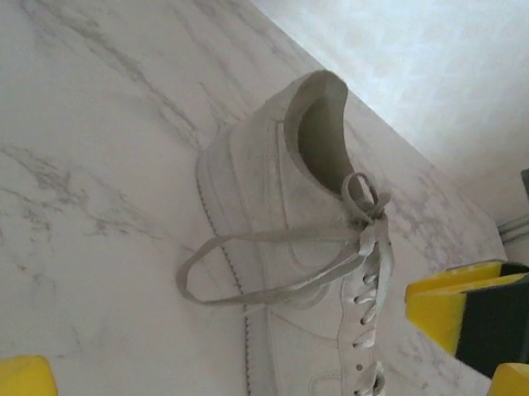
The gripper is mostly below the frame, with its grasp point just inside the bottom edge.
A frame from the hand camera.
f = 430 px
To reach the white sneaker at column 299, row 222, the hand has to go right.
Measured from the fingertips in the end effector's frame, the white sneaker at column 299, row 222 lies 15 mm to the right, 40 mm down and 163 mm forward.
